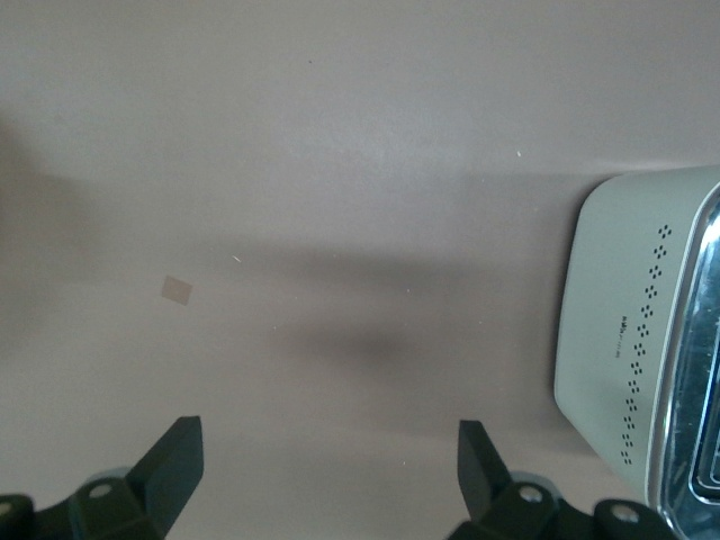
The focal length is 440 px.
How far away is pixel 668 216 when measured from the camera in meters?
0.275

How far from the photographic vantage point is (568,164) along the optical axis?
411 millimetres

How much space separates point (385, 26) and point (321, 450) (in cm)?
43.0

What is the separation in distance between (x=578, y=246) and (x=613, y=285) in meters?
0.074

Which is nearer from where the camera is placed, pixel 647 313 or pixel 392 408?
pixel 647 313

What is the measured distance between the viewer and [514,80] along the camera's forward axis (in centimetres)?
40.1

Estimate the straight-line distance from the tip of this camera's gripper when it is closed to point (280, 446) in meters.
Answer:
0.341

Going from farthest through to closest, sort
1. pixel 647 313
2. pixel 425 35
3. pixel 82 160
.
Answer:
pixel 82 160 > pixel 425 35 > pixel 647 313

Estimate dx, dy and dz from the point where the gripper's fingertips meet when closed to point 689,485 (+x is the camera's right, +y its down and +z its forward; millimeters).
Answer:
(212, 72, 102)

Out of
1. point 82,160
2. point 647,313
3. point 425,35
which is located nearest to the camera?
point 647,313

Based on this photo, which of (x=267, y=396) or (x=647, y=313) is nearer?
(x=647, y=313)

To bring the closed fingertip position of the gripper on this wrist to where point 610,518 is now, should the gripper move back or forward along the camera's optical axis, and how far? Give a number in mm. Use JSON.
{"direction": "back", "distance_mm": 69}

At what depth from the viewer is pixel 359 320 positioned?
0.444 m

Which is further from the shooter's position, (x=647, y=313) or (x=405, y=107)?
(x=405, y=107)

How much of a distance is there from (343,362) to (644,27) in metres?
0.422

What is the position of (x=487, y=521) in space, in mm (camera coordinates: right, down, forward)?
(27, 54, 94)

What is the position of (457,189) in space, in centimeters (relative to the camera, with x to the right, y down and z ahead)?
(9.1, -7.9, 41.9)

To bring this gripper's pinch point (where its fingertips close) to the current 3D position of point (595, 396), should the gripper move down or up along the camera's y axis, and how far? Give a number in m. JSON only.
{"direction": "down", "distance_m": 0.040}

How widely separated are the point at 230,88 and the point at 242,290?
196 millimetres

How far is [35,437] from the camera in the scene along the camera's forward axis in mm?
475

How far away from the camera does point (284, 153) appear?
1.375 feet

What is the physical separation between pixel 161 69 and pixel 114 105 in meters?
0.059

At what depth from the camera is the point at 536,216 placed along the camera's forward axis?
1.380 ft

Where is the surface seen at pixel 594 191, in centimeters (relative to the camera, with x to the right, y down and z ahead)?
(20.9, -7.2, 39.1)

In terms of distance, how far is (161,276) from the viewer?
440 millimetres

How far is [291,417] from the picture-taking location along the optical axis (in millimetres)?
464

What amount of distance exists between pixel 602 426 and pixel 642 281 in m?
0.121
